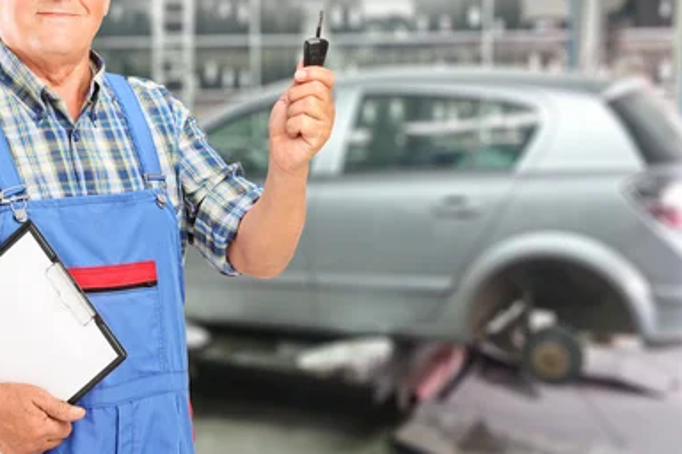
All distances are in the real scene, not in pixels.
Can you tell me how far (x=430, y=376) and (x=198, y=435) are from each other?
0.94 metres

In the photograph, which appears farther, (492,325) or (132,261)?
(492,325)

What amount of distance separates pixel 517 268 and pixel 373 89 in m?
0.85

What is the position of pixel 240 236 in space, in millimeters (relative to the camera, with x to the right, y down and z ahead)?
(-114, 11, 889)

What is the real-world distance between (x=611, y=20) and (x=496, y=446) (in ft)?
17.5

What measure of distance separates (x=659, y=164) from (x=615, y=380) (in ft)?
3.48

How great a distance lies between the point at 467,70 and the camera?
3.07 meters

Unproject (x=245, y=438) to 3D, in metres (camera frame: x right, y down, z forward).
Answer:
(-0.35, 0.77, 2.88)

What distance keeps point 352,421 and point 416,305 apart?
0.52 metres

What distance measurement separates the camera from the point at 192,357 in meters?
3.04

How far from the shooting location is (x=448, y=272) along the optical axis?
289 cm

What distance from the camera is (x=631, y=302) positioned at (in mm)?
2906

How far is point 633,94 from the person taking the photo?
9.75 feet

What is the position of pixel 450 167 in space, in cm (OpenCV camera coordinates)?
(39, -22, 289)

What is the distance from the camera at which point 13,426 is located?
744 mm

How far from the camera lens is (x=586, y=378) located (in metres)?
3.49

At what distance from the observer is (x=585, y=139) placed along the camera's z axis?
2.82 m

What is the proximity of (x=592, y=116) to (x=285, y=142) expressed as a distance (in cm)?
228

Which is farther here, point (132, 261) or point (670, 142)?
point (670, 142)

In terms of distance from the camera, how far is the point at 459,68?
3126 mm
